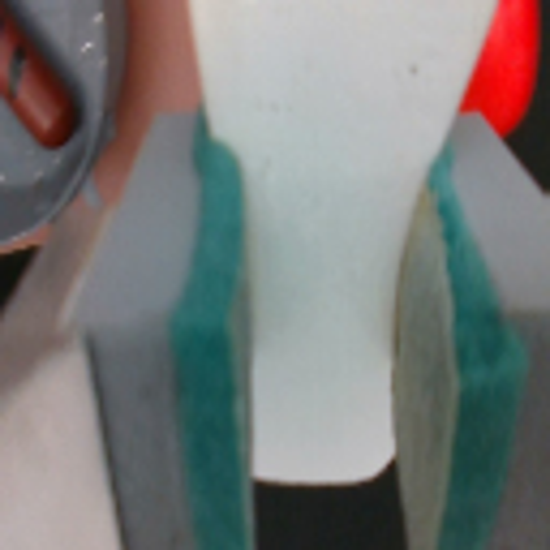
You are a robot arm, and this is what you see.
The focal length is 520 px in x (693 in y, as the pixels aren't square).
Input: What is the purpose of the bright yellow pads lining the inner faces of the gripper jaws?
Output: The pads lining the jaws are teal green rather than bright yellow.
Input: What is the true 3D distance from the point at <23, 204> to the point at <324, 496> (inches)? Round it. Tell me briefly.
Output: Straight line: 9 inches.
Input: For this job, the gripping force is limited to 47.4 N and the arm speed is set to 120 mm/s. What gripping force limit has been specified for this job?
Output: The gripping force limit specified for this job is 47.4 N.
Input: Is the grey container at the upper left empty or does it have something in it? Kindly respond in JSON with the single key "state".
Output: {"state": "has something in it"}
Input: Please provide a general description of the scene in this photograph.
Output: Two grey gripper jaws with padded inner faces stand on either side of a pale, flat object that narrows towards a rounded end. A grey, rounded container holding a reddish-brown item is partly visible at the upper left, and a bright red object appears at the upper right. Dark and light surfaces are visible in the background.
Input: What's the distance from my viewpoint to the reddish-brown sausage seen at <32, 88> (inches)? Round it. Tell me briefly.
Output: About 10 inches.
